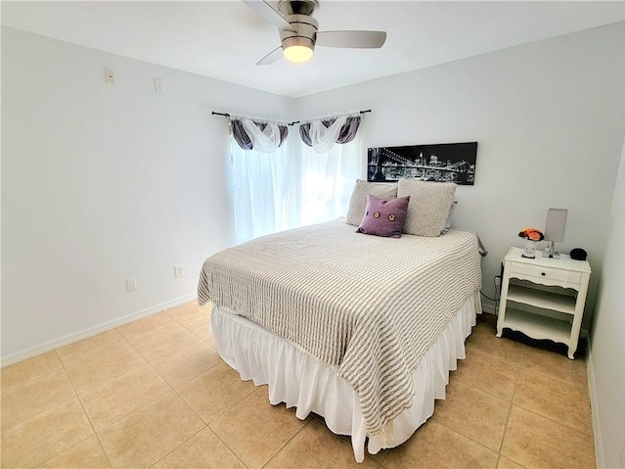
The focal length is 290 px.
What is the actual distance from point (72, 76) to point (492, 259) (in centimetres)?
376

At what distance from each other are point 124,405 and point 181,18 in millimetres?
2415

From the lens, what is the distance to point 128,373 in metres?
2.02

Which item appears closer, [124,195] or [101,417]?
[101,417]

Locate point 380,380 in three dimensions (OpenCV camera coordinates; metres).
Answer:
(0.29, 0.63, 1.26)

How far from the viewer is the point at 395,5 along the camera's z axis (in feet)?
5.69

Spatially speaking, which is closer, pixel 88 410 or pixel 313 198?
pixel 88 410

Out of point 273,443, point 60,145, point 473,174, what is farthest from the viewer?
point 473,174

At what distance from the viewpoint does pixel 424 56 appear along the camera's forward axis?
2.51 meters

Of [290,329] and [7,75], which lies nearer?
[290,329]

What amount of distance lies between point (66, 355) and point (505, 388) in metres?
3.08

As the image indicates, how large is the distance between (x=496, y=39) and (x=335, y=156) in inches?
72.3

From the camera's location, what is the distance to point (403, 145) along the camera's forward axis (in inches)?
120

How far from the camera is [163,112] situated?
2.72 metres

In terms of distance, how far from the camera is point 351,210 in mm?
2952

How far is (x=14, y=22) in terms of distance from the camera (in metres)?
1.87

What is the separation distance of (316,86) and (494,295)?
9.56ft

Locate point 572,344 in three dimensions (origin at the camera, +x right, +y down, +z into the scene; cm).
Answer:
(184, 77, 206)

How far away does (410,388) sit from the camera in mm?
1244

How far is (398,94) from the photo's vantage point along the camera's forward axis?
2996mm

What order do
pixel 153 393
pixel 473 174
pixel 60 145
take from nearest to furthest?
1. pixel 153 393
2. pixel 60 145
3. pixel 473 174

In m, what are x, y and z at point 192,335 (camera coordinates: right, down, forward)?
(-1.03, 0.86, 2.50)

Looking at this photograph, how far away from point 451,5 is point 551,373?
2421mm
